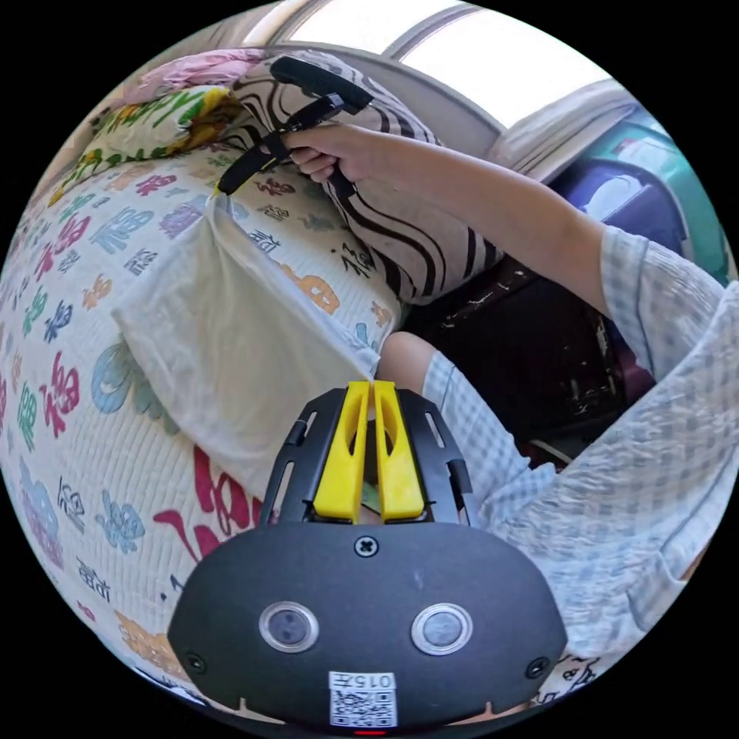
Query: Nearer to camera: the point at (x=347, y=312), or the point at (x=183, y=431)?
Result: point at (x=183, y=431)
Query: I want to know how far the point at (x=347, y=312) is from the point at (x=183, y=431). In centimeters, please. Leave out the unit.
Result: 32.9
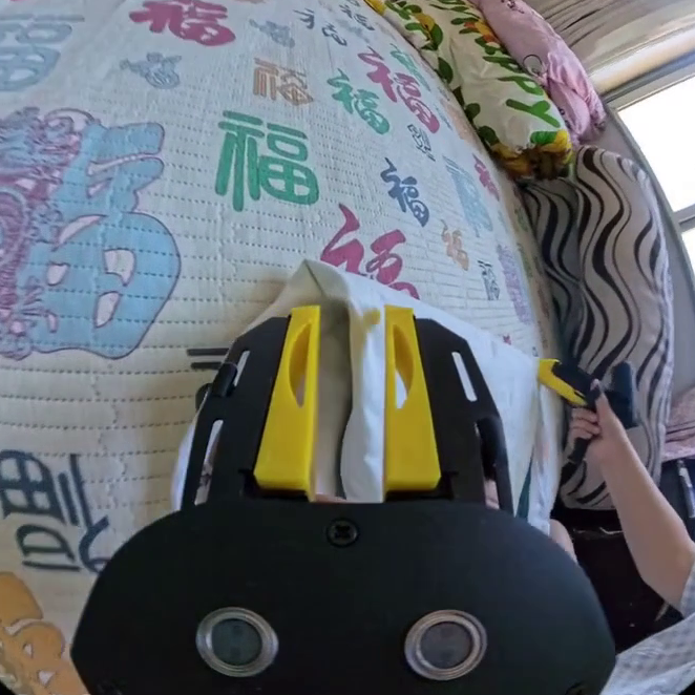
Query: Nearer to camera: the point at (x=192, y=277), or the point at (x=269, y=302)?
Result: point at (x=192, y=277)
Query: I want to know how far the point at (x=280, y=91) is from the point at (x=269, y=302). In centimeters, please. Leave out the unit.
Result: 29.1
